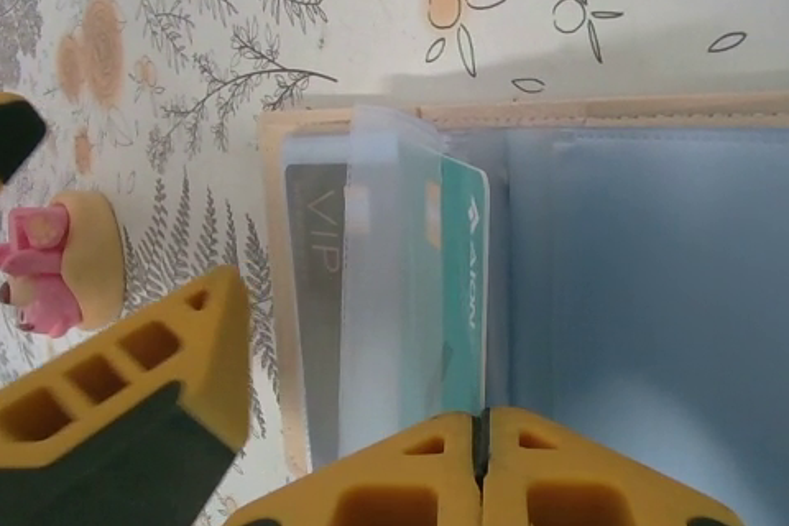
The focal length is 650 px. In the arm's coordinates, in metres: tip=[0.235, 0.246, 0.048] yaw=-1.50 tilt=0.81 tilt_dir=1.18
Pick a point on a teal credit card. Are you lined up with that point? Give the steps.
Teal credit card: at (462, 293)
Where the gripper would land if it went straight down: (597, 385)
Gap right in the image ≈ -0.023 m
Gap up in the image ≈ 0.015 m
Image right, in the arm's axes = (cos(yaw), sin(yaw)) = (cos(-1.50), sin(-1.50)) = (0.071, -0.997)
Image up, in the arm's axes = (-sin(yaw), cos(yaw)) = (0.997, 0.071)
Move = gap right × image right + gap up × image up = -0.023 × (0.071, -0.997) + 0.015 × (0.997, 0.071) = (0.013, 0.024) m
Target = tip + move = (0.235, 0.246) + (0.013, 0.024) = (0.248, 0.270) m
Distance to move = √(0.013² + 0.024²) = 0.027 m
Lined up (within 0.02 m)? 0.027 ≥ 0.02, so no
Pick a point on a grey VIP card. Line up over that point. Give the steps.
Grey VIP card: at (316, 311)
Where the gripper would land if it went straight down: (597, 385)
Gap right in the image ≈ -0.073 m
Gap up in the image ≈ 0.001 m
Image right, in the arm's axes = (cos(yaw), sin(yaw)) = (cos(-1.50), sin(-1.50)) = (0.071, -0.997)
Image up, in the arm's axes = (-sin(yaw), cos(yaw)) = (0.997, 0.071)
Move = gap right × image right + gap up × image up = -0.073 × (0.071, -0.997) + 0.001 × (0.997, 0.071) = (-0.004, 0.073) m
Target = tip + move = (0.235, 0.246) + (-0.004, 0.073) = (0.231, 0.319) m
Distance to move = √((-0.004)² + 0.073²) = 0.073 m
Lined up before the move (within 0.02 m)? 0.073 ≥ 0.02, so no
